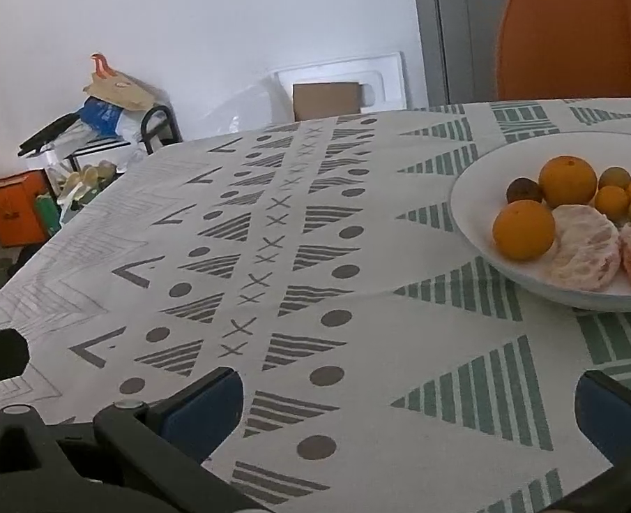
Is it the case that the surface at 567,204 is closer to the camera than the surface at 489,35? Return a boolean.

True

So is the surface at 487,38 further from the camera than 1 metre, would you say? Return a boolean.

True

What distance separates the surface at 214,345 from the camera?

0.33 metres

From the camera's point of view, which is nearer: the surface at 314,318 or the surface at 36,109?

The surface at 314,318

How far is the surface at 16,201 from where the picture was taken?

2.28 metres

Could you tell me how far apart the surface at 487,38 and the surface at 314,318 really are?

1.60 metres

